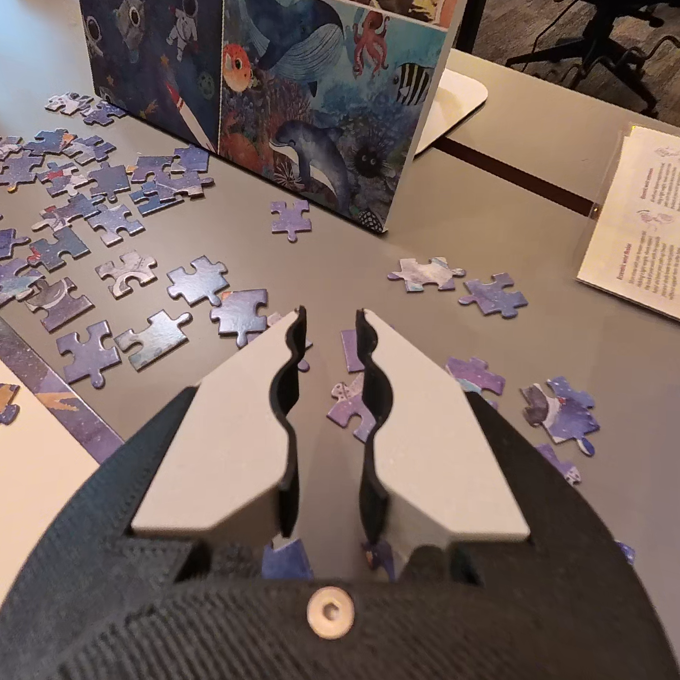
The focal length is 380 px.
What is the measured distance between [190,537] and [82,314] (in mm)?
208

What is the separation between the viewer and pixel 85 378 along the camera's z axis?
199 mm

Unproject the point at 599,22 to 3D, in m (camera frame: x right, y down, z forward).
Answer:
(1.037, -1.271, 1.585)

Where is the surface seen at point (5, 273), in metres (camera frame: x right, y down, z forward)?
(-0.206, -0.041, 0.233)

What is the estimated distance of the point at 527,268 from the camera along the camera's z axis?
255 millimetres

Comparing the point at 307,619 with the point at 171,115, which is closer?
the point at 307,619

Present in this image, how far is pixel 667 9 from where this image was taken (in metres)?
2.400

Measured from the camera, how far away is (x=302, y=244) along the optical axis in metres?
0.259

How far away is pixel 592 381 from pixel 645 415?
0.093ft

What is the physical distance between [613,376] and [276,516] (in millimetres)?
216

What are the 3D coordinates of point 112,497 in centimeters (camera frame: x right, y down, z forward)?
(-4.1, 2.8, 6.7)

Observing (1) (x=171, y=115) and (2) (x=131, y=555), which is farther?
(1) (x=171, y=115)

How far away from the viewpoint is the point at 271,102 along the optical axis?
0.262m

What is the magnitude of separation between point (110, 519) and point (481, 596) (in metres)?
0.059

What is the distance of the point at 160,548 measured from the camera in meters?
0.060

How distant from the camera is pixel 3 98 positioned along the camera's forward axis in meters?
0.342

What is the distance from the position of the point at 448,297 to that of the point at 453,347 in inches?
1.45

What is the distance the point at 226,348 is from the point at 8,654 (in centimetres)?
17.0

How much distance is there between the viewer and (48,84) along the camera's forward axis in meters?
0.359

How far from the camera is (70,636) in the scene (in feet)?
0.162

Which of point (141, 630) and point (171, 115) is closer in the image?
point (141, 630)
